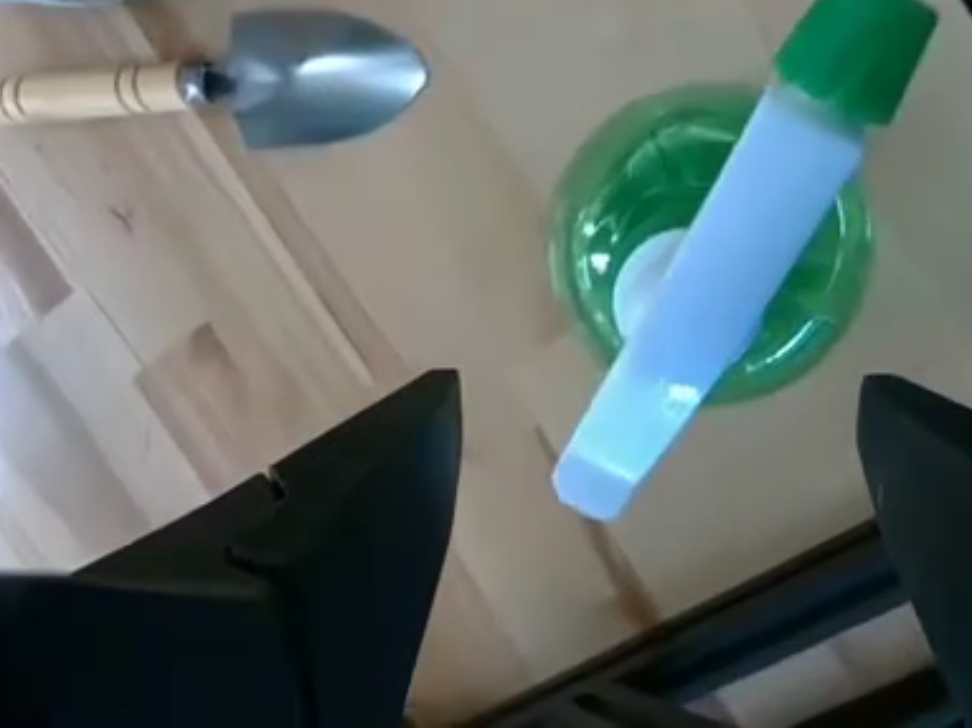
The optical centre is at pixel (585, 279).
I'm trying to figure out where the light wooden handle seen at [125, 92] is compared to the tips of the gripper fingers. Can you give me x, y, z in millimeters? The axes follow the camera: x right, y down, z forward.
[-168, -83, 172]
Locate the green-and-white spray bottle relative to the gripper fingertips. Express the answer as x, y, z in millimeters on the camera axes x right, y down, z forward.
[7, -25, 1]
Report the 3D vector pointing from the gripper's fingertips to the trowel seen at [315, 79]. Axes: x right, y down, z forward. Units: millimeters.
[-102, -87, 172]
